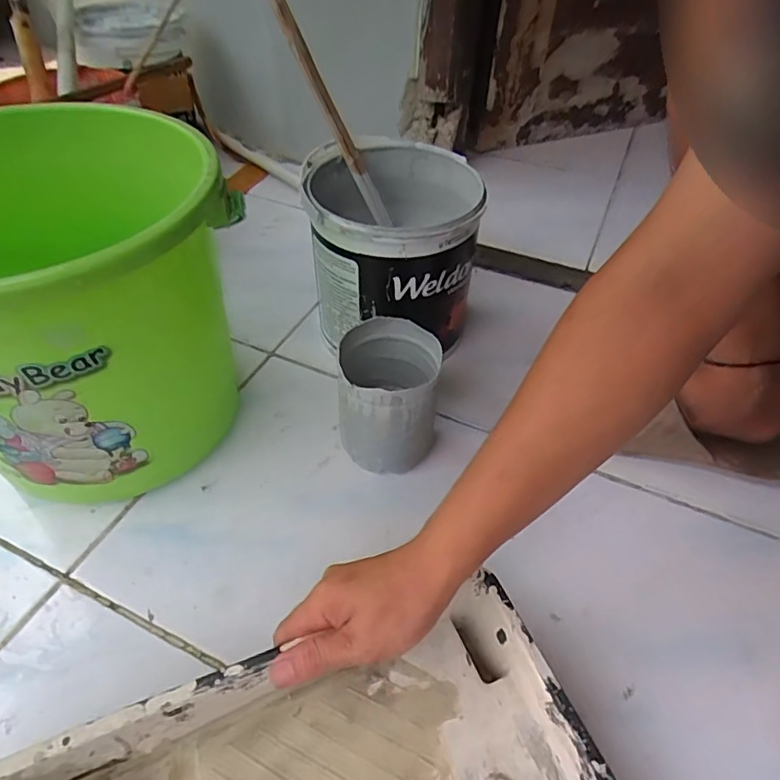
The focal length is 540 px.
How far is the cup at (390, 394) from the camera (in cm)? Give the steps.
Edge pixels: (393, 317), (378, 473)
Actual size ~ 14.1 cm
Apparent size = sqrt((393 - 378)**2 + (473 - 317)**2) = 157 px
Distance = focal length * actual size / apparent size = 540 * 14.1 / 157 = 48.5 cm
